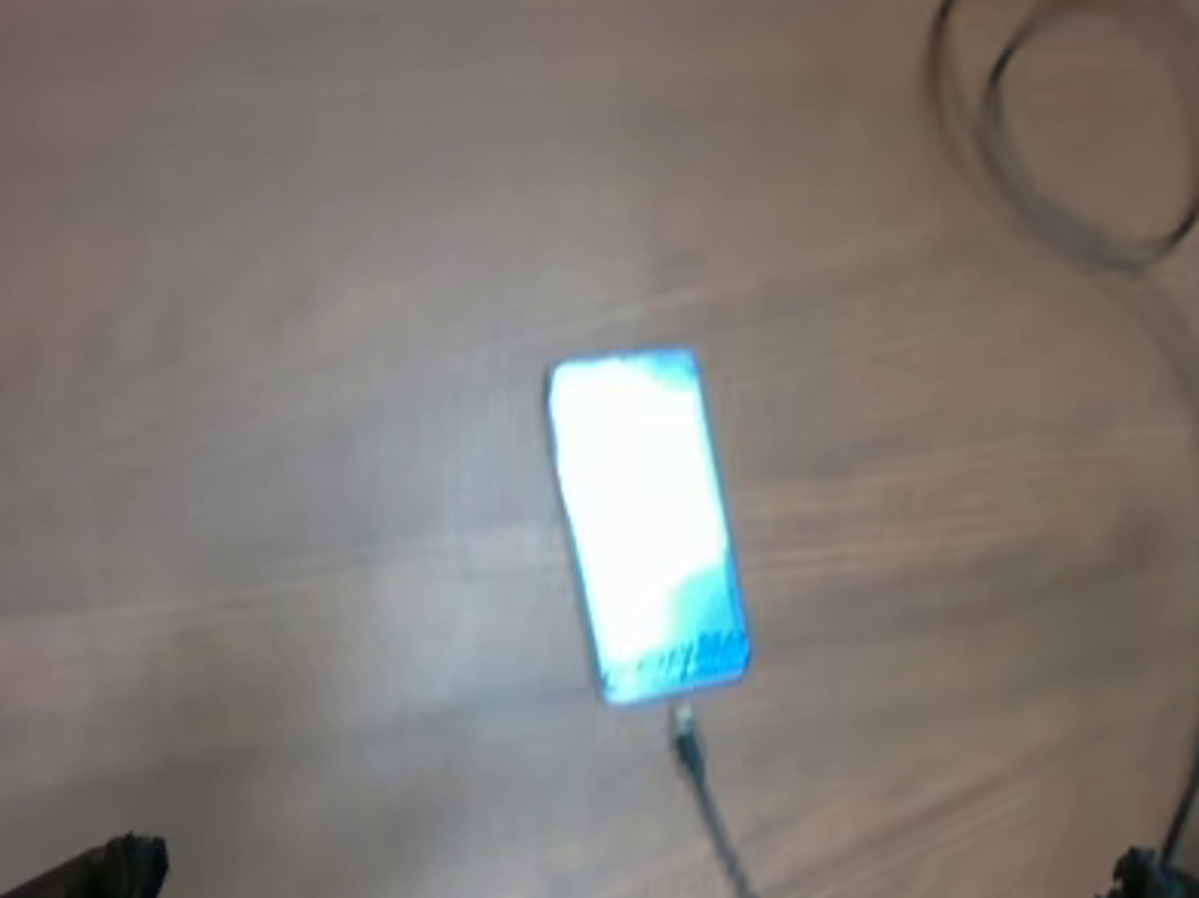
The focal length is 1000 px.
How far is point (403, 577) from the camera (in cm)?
44.9
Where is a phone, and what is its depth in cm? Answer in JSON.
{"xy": [627, 399], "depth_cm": 48.0}
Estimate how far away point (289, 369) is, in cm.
44.4
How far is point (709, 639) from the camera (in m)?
0.480
